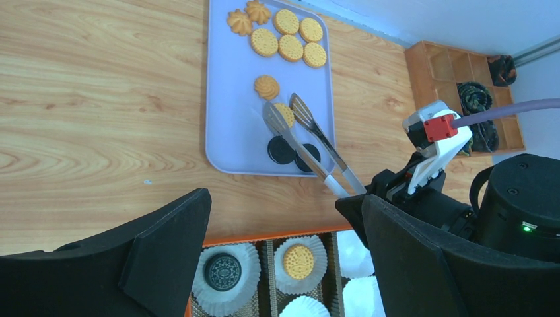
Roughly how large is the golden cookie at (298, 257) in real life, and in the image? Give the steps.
True span ≈ 5.0 cm
Endpoints: (298, 244), (298, 279)
Apparent span = 279 - 244 = 35 px
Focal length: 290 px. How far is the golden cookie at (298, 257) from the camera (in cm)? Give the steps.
Distance from the camera = focal length * true span / apparent span = 290 * 5.0 / 35 = 41.4 cm
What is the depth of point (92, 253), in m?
0.06
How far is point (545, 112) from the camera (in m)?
0.71
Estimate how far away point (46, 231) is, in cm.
30.3
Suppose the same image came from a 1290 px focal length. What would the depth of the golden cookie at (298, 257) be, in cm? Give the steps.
Distance from the camera = focal length * true span / apparent span = 1290 * 5.0 / 35 = 184.3 cm
